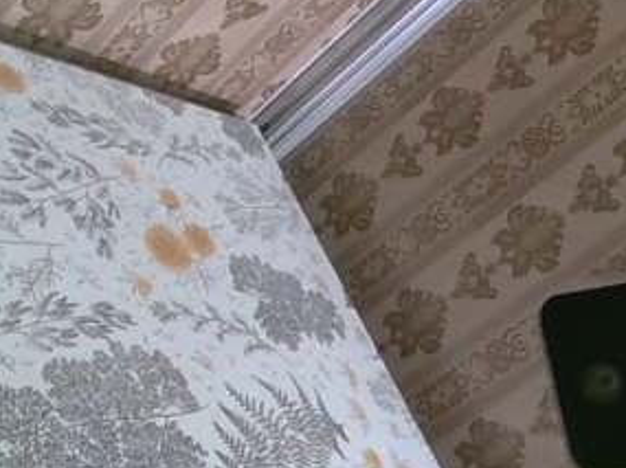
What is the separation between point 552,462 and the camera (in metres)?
0.720

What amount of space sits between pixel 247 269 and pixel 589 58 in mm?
352

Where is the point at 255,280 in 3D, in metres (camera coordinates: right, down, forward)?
(-0.044, 0.037, 0.690)

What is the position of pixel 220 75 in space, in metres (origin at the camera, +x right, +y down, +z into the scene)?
(-0.086, -0.151, 0.829)

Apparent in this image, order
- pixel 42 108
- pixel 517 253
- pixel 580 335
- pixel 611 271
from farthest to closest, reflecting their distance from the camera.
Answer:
pixel 517 253, pixel 611 271, pixel 42 108, pixel 580 335

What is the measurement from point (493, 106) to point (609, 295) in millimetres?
637

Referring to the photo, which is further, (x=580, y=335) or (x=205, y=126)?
(x=205, y=126)

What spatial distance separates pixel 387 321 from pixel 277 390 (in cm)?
23.4

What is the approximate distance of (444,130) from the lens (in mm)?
815

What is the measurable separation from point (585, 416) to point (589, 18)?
0.638 metres

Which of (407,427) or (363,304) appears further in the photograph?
(363,304)

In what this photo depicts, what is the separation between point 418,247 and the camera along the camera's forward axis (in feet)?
2.686

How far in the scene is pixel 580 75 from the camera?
74.2 centimetres

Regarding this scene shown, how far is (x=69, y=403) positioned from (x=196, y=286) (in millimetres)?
166

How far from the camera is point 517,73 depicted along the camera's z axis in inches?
30.62

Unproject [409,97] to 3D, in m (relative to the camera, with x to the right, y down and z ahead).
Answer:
(0.097, -0.135, 0.842)

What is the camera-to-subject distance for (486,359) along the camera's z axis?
0.766 meters

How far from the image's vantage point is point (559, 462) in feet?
2.351

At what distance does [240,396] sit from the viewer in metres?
0.581

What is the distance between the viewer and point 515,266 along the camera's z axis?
2.493ft

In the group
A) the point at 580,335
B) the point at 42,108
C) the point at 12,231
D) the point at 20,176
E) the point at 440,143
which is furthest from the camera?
the point at 440,143

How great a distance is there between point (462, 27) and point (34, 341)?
20.27 inches

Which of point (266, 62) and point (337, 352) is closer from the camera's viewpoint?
point (337, 352)
